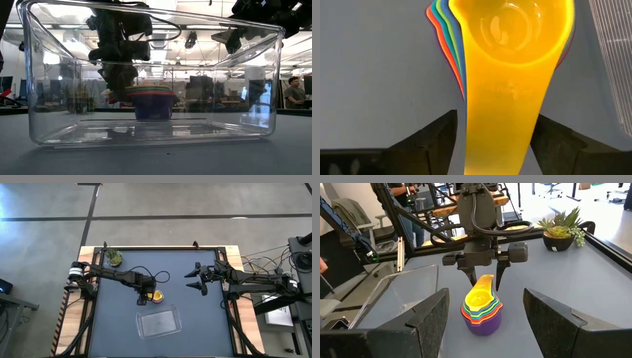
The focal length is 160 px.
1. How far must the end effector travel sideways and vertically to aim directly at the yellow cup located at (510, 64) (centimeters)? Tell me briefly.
Move 0.4 cm to the right and 4.2 cm up.
